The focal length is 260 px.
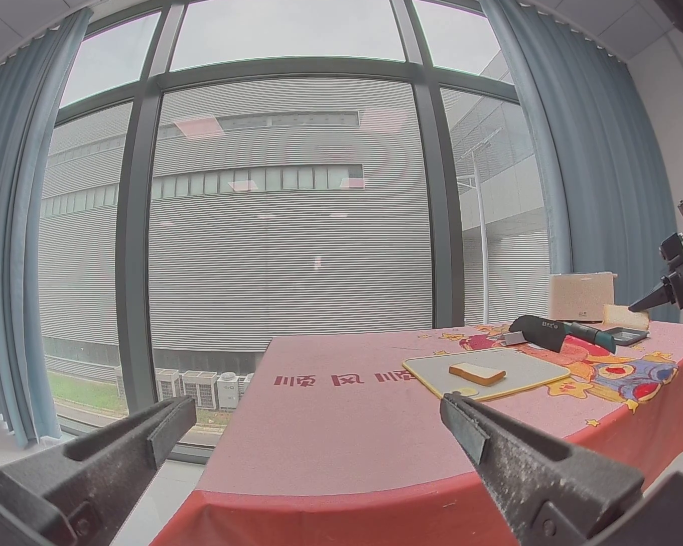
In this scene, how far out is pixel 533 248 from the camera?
128.5 centimetres

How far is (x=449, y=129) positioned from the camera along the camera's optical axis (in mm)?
1243

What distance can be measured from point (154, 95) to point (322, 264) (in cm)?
128.6

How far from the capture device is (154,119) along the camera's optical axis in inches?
40.81

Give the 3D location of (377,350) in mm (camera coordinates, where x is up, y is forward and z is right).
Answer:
(-176, 593, 84)

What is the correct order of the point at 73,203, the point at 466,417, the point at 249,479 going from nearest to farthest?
the point at 466,417 < the point at 249,479 < the point at 73,203

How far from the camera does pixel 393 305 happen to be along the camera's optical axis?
1237mm

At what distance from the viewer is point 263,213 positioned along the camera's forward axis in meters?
1.15

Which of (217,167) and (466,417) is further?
(217,167)

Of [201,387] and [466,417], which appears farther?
[201,387]

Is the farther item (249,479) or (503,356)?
(503,356)

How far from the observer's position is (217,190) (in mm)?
1123

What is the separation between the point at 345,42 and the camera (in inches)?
47.02

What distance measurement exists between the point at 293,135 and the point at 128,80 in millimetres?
1060

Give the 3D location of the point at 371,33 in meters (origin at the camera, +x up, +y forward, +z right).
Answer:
(1.411, 1.221, 0.222)

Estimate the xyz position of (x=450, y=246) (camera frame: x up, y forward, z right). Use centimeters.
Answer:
(11.4, 111.1, 47.5)

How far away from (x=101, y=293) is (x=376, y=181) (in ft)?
4.87

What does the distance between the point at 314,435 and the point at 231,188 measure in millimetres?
1152

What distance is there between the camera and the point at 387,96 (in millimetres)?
1235

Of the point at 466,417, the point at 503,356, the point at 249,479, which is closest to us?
the point at 466,417

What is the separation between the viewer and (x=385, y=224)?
123.2 cm

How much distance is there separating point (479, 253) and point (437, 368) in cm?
98.0

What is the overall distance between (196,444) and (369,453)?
4.385 feet
